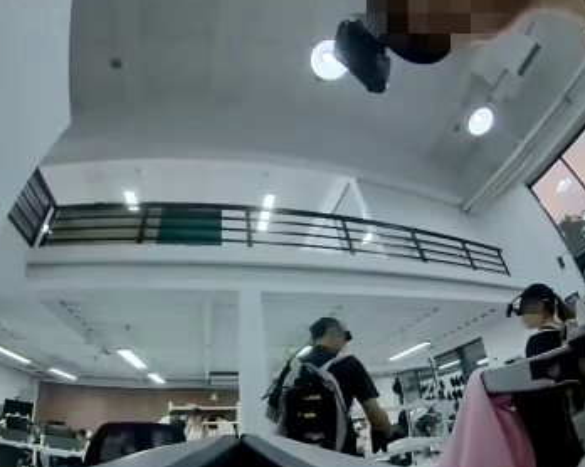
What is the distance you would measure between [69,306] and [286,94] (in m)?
4.698

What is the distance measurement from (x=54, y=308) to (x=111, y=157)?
246.1 centimetres

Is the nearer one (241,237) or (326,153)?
(241,237)

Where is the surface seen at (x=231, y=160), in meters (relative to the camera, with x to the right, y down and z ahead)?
(-0.965, -1.225, 4.165)

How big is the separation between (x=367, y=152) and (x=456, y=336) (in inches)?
198.74

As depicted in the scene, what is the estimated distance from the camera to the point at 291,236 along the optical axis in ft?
11.674

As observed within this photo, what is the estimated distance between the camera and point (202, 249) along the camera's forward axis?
8.099ft

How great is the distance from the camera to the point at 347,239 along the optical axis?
3.554 meters

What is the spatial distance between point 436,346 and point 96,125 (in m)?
8.898

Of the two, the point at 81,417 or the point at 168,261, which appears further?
the point at 81,417

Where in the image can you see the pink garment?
(491, 427)

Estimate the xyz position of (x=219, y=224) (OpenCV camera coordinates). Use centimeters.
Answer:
(-91.5, -13.9, 317.8)

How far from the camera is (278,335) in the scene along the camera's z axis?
13.125 ft

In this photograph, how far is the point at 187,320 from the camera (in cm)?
323.4

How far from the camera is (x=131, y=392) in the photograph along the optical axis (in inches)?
196.52

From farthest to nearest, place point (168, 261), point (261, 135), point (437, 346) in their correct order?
point (437, 346) → point (261, 135) → point (168, 261)

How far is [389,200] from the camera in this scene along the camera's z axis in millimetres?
4872

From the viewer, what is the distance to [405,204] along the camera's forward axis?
16.483 ft
